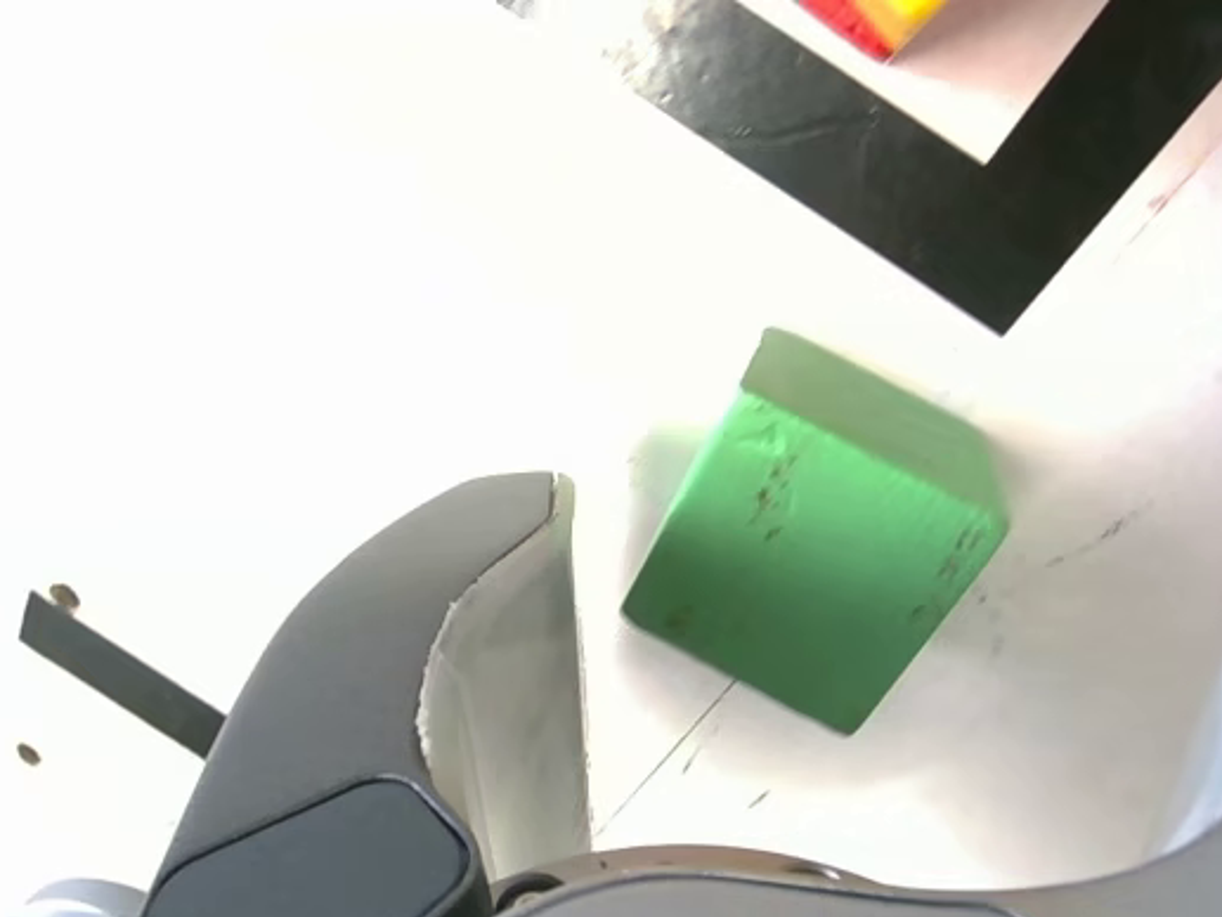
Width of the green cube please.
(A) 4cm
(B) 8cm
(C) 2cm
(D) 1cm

A

